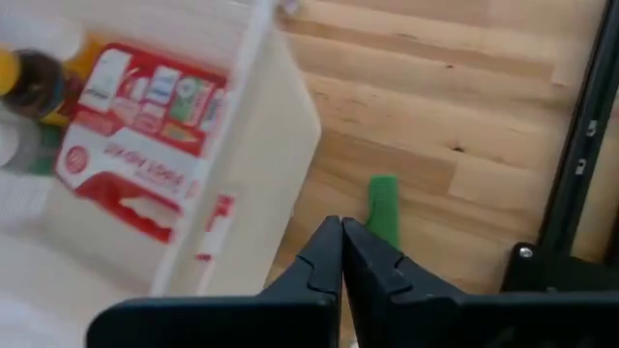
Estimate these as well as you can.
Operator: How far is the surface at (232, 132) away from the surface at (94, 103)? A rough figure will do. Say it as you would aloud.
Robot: ten inches
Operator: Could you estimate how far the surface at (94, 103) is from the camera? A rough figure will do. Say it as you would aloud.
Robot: twelve inches
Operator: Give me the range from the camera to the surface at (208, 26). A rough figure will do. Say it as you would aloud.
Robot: eight inches
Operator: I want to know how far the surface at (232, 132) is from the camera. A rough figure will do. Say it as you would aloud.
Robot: six inches
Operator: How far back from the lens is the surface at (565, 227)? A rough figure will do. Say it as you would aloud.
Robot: ten inches
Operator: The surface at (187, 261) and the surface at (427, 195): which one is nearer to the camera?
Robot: the surface at (187, 261)
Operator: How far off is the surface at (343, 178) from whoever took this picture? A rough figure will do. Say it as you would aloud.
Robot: thirteen inches
